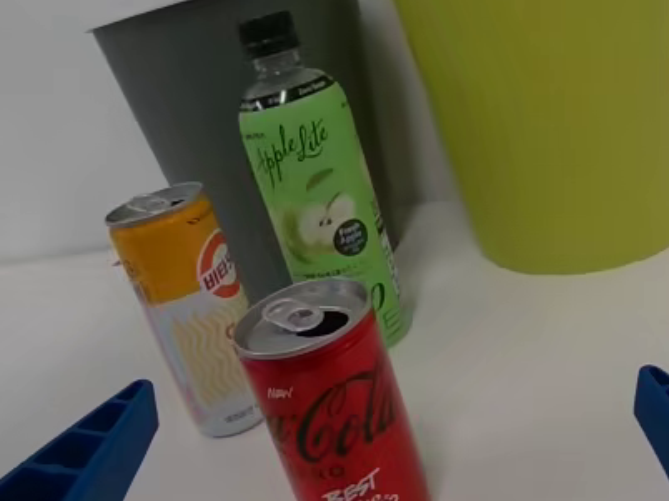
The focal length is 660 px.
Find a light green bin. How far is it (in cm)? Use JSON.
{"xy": [559, 75], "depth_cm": 36.9}
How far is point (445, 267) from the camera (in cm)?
48.5
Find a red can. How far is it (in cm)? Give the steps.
Pixel: (336, 425)
Edges: (275, 444), (404, 404)
Apparent size = √((404 - 275)² + (444 - 404)²) = 135 px
Actual size ≈ 5.0 cm
Distance from the camera = focal length × actual size / apparent size = 660 × 5.0 / 135 = 24.4 cm
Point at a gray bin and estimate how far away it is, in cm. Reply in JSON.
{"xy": [175, 85], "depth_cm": 42.1}
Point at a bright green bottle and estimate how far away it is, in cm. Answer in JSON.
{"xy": [318, 183], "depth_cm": 35.7}
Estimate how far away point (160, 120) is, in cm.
44.3
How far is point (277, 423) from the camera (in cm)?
23.1
